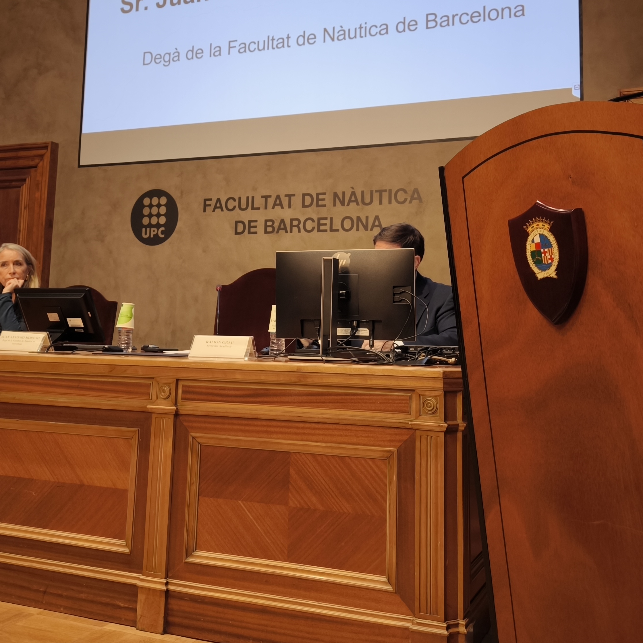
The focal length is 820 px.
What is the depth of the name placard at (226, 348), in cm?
258.7
